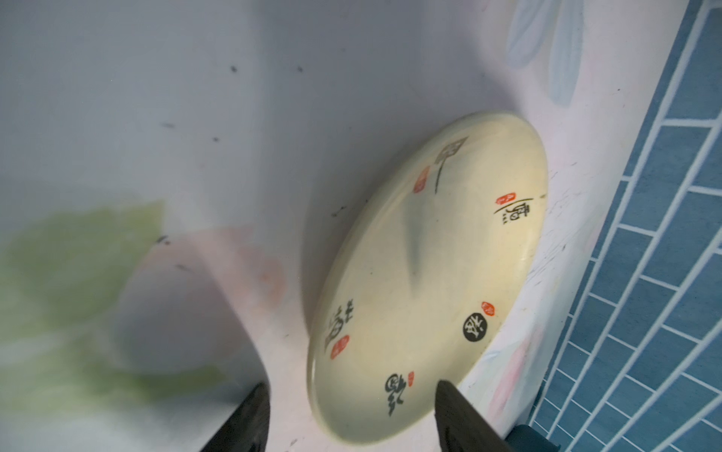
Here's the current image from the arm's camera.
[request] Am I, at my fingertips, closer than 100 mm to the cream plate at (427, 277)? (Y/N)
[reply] Y.
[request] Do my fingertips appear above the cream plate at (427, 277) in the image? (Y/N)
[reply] N.
